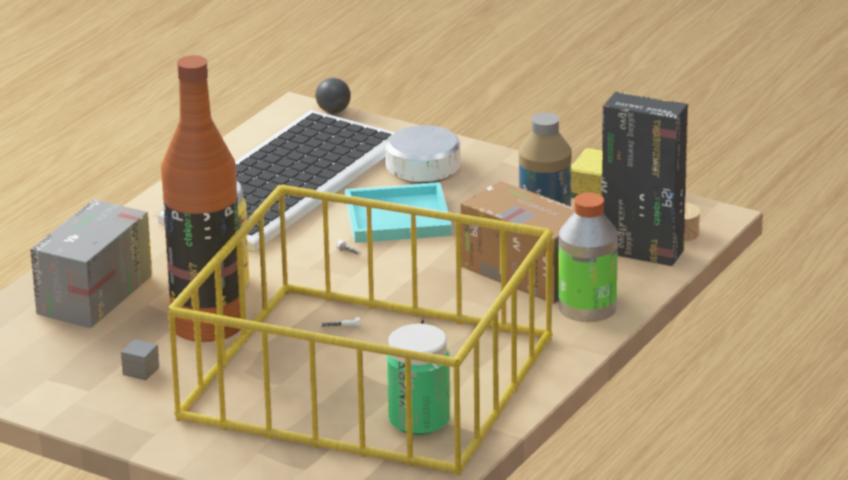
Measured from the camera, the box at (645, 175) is 10.4 feet away.
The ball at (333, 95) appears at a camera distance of 11.6 feet.
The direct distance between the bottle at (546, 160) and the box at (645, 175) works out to 0.4 feet.
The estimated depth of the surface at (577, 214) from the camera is 10.1 feet.
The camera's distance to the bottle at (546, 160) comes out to 10.7 feet.
